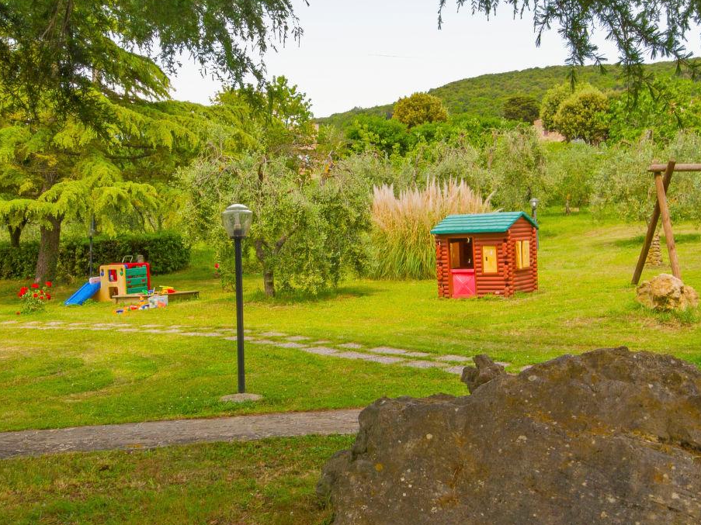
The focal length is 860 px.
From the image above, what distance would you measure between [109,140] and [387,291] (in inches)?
546

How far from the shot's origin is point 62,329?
15103 mm

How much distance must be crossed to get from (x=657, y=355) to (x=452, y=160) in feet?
77.6

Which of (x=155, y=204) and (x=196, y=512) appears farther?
(x=155, y=204)

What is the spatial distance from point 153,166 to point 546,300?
453 inches

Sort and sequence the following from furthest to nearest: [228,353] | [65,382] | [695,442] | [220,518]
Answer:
[228,353] → [65,382] → [220,518] → [695,442]

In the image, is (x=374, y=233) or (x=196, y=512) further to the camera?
(x=374, y=233)

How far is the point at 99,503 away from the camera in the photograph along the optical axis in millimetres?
4786

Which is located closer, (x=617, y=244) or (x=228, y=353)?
(x=228, y=353)

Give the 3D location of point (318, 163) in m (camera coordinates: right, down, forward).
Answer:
(-0.82, -2.58, 22.17)

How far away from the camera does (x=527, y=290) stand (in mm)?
17927

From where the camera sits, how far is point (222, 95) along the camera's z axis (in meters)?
5.01

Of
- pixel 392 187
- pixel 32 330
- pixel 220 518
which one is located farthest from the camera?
pixel 392 187

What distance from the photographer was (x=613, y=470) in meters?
3.40

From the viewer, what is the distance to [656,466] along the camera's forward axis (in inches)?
132

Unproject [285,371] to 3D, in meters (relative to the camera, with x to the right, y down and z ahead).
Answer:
(-0.75, 1.24, 9.99)

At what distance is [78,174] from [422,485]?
18603 millimetres

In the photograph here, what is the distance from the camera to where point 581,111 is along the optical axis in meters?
49.1

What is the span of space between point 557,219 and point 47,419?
30399mm

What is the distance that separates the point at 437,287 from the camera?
19.6 meters

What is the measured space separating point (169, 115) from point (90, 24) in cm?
1689

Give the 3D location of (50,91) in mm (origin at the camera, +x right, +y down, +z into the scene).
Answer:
(-1764, -1013, 5056)

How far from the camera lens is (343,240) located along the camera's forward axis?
17777 millimetres
